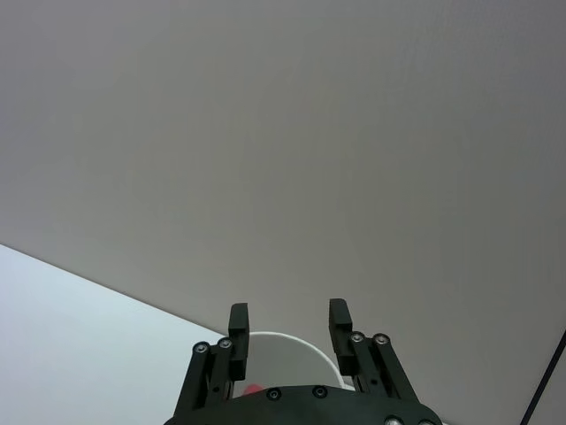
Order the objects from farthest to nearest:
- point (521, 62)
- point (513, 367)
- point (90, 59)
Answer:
point (90, 59) > point (513, 367) > point (521, 62)

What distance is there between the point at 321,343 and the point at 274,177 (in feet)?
0.566

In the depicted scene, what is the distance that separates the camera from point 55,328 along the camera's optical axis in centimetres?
37.3

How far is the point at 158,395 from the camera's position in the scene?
314 millimetres

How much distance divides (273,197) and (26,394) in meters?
0.274

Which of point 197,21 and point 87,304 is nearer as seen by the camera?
point 197,21

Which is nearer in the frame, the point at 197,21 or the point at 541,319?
the point at 541,319

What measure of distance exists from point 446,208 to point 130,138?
12.25 inches

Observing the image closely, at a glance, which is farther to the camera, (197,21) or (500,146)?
(197,21)

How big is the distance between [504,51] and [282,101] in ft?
0.511

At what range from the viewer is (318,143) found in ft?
0.935

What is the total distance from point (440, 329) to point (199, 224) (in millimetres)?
247

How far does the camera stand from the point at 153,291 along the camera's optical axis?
0.427 meters

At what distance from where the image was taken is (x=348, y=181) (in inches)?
11.21

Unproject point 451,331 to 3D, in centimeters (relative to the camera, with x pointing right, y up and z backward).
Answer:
(14.2, -9.9, -28.8)

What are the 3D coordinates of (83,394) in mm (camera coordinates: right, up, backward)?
(-175, -161, -306)

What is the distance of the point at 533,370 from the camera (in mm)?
271

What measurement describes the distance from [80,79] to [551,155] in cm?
42.7

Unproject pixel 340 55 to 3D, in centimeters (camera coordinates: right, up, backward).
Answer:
(4.4, 11.7, -25.7)

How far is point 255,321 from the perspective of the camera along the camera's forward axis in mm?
376

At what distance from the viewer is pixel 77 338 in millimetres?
364

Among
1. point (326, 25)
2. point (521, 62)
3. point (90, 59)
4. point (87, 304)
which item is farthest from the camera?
point (87, 304)

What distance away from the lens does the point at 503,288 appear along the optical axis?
10.26 inches
